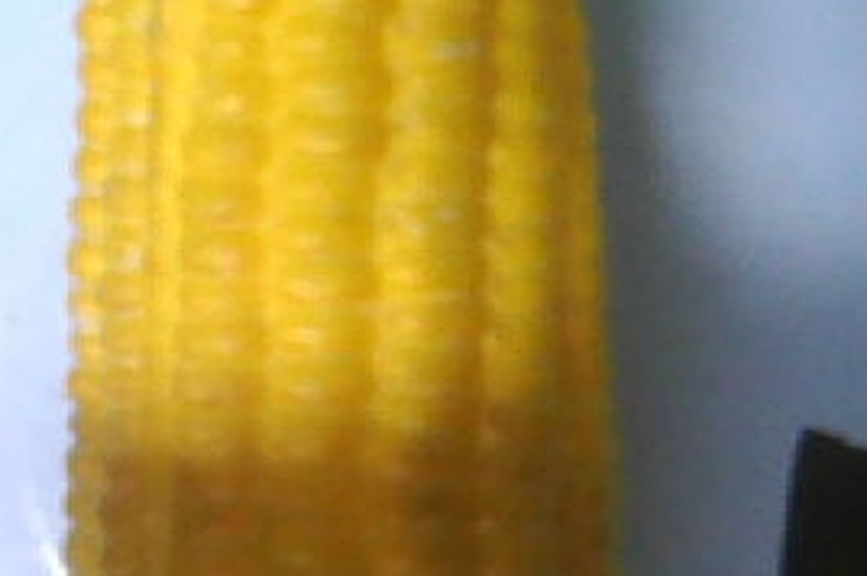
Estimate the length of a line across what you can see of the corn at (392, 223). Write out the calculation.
Physical size ≈ 4.5 cm
Endpoints: (76, 223), (596, 223)
Apparent size = 596 - 76 = 520 px
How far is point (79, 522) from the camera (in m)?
0.14
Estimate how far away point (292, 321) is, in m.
0.13
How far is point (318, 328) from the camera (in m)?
0.13
